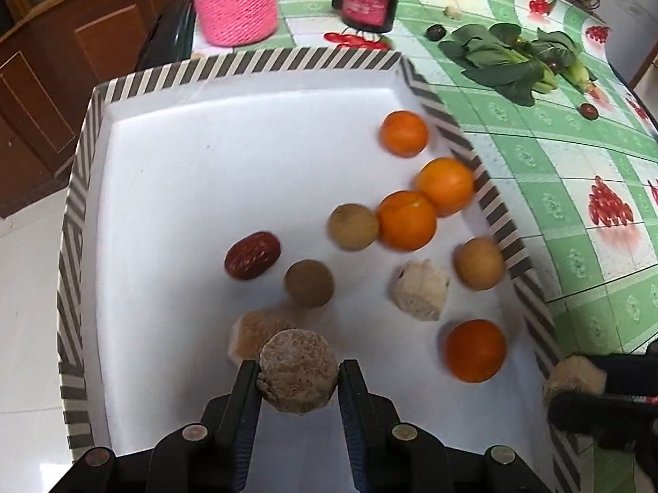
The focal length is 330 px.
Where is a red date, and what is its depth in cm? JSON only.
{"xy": [253, 256], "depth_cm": 15.0}
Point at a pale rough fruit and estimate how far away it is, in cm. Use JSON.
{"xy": [419, 289], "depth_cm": 14.4}
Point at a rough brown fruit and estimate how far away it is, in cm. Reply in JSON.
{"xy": [297, 379], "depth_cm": 10.8}
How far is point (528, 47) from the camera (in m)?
0.228
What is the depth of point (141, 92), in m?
0.178
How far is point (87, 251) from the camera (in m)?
0.147
